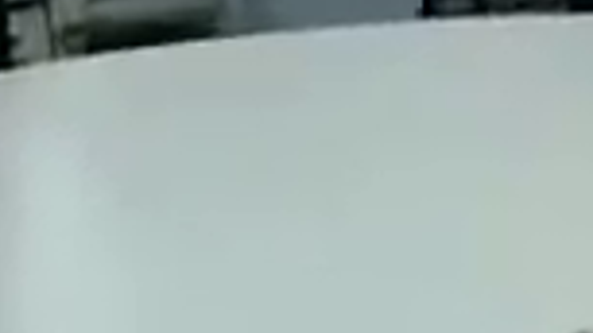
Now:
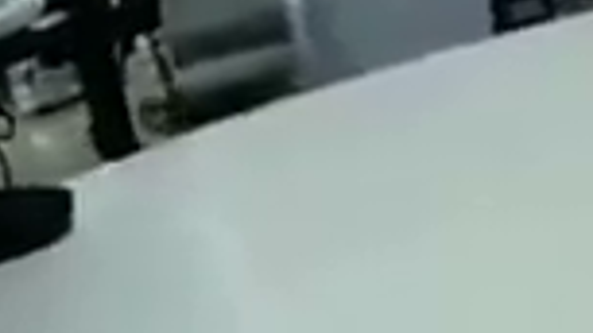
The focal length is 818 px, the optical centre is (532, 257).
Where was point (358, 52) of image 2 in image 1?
[281, 11]
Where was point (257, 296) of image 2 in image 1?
[40, 257]
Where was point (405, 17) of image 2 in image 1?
out of view
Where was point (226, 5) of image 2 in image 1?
out of view
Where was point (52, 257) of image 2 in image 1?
out of view
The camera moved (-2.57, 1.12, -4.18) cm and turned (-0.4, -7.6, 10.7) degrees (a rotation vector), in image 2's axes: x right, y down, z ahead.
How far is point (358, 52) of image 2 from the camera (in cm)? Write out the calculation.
Match in image 1: (281, 11)
Lens distortion: too large to triangulate
Depth ≈ 258.6 cm
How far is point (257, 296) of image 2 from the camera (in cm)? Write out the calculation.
Match in image 1: (40, 257)
Lens distortion: too large to triangulate
Depth ≈ 30.9 cm
